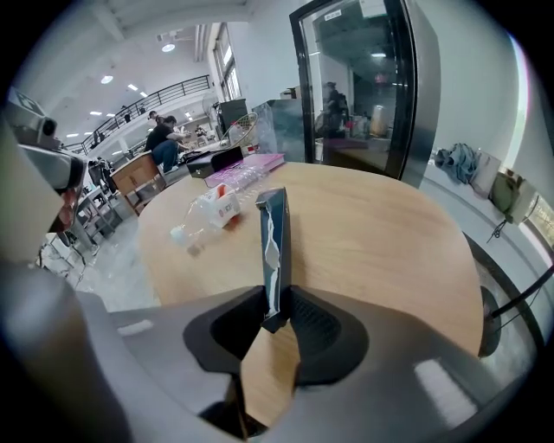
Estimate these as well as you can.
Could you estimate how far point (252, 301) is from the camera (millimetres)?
89 mm
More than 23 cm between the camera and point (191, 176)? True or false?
true
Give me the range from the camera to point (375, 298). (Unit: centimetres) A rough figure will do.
11 cm
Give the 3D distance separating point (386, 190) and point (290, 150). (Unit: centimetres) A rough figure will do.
131 cm
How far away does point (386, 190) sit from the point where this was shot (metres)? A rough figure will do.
0.25 m
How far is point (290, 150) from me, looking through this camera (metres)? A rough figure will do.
1.33 m
